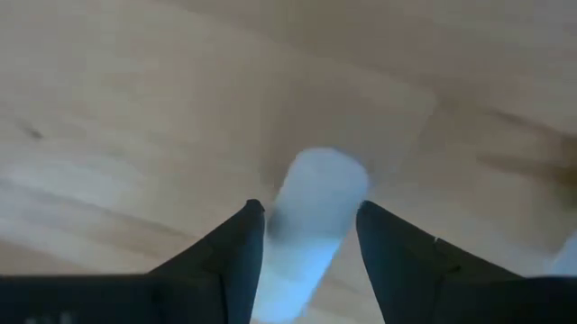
(1) To get the tool pointing straight at the white tube at (x=291, y=237), which way do I go and by how much, in inches? Number only. Positive means right and down.
Solution: -0.4, 0.5
